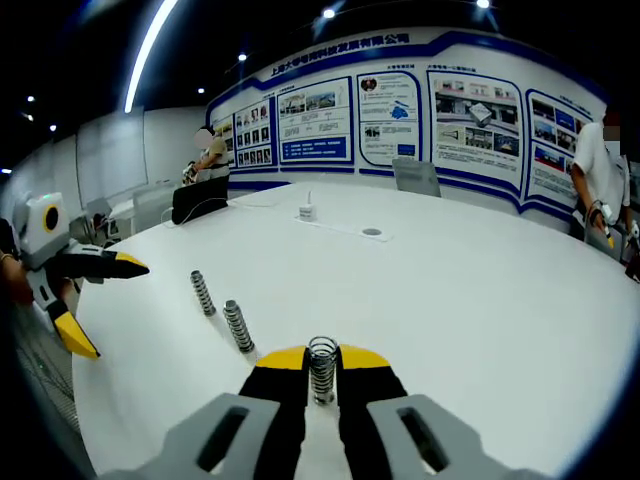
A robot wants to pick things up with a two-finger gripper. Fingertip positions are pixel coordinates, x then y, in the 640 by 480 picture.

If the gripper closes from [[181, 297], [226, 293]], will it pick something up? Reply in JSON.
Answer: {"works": true}

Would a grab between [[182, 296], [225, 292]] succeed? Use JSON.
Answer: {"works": true}

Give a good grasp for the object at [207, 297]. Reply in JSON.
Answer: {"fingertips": [[196, 309], [206, 283]]}

